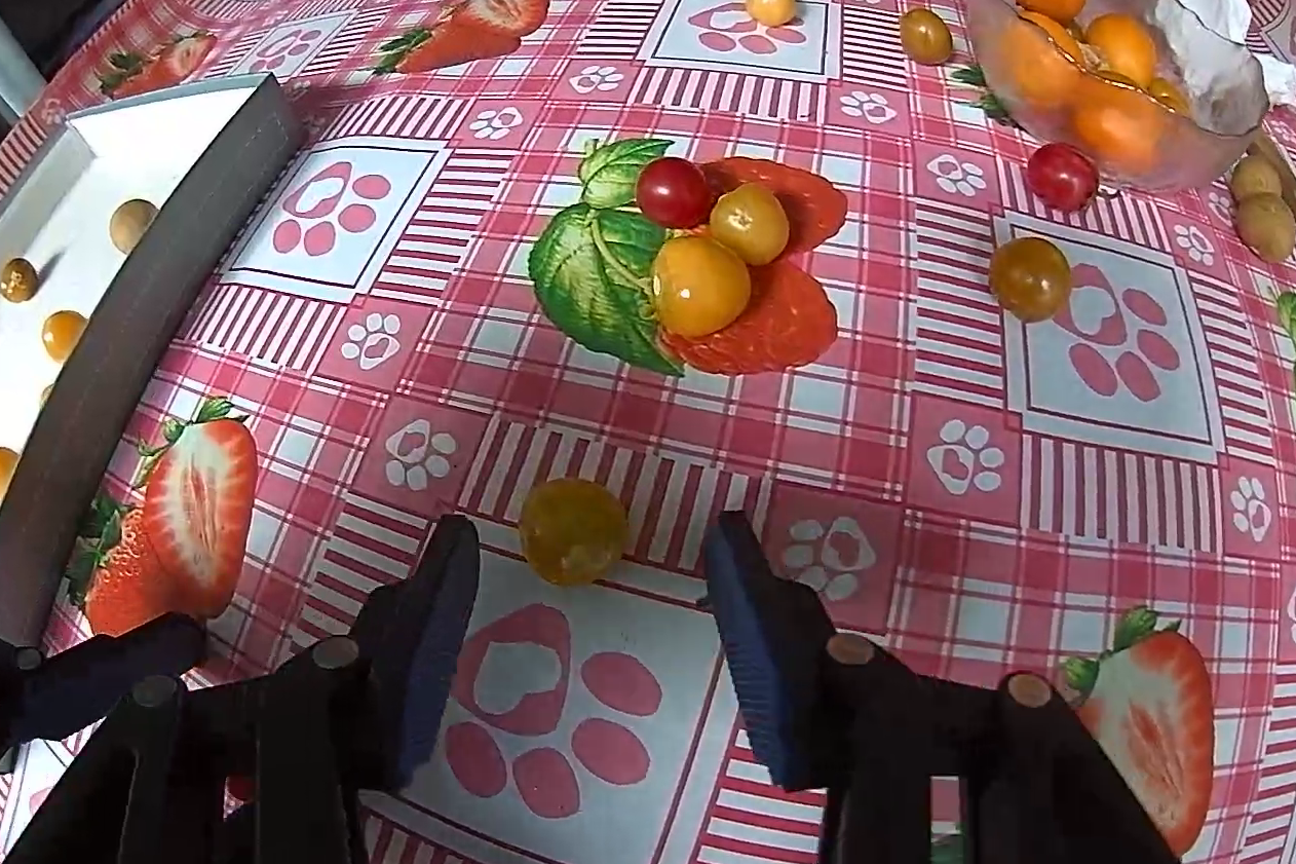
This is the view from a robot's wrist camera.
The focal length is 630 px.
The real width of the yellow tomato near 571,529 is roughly 2.1 cm.
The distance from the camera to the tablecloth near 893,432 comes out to 13.1 cm.
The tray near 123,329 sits 16.9 cm from the camera.
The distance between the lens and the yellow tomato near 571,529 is 11.8 cm.
